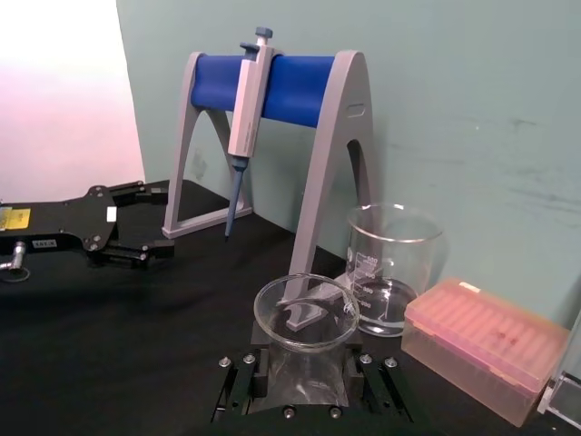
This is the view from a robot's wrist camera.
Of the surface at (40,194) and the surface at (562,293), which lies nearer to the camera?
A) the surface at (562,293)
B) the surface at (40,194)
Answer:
A) the surface at (562,293)
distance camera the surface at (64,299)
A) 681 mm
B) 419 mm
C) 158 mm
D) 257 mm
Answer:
B) 419 mm
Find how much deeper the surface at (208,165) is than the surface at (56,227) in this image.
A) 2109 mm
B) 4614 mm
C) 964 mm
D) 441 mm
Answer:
D) 441 mm
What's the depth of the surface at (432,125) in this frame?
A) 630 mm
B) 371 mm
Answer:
B) 371 mm
